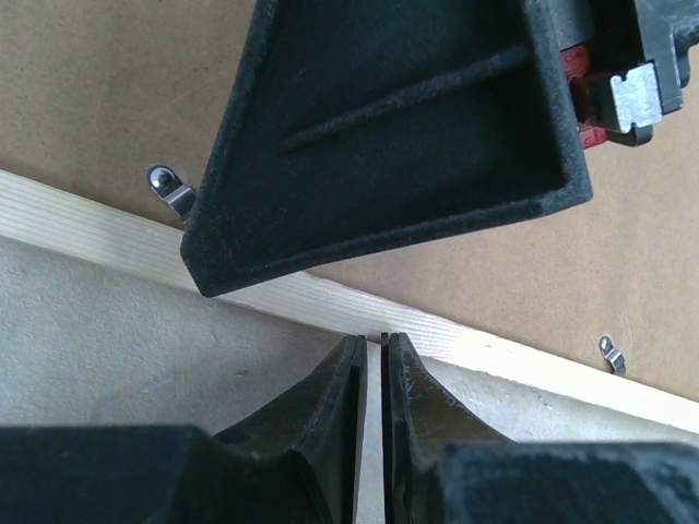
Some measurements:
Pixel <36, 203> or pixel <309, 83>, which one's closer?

pixel <309, 83>

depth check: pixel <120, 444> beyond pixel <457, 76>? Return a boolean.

False

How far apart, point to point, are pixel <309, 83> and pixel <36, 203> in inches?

3.5

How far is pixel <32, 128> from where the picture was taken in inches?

5.2

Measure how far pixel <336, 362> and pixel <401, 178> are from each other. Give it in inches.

2.1

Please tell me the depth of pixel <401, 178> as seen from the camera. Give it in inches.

3.2

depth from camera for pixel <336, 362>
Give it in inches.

4.6

